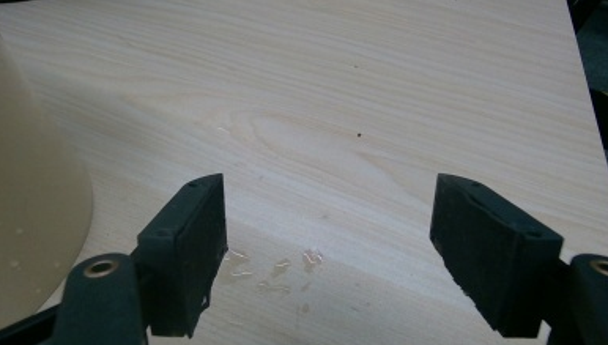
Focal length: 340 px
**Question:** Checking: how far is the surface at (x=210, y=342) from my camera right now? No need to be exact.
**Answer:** It's 0.13 metres away.

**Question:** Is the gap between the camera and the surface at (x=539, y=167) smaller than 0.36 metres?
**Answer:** yes

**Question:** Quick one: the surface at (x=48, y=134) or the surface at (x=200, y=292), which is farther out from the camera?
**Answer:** I'd go with the surface at (x=48, y=134).

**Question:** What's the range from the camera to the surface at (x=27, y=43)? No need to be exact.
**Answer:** Estimated at 0.25 metres.

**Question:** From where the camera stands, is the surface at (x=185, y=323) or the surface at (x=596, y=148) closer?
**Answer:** That's the surface at (x=185, y=323).

